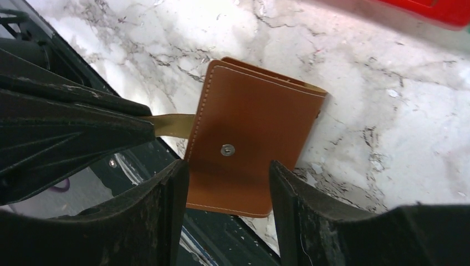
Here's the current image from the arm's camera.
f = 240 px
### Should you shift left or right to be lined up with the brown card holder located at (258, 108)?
Right.

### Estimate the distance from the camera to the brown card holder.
147 millimetres.

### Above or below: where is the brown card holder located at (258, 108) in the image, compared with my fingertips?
Above.

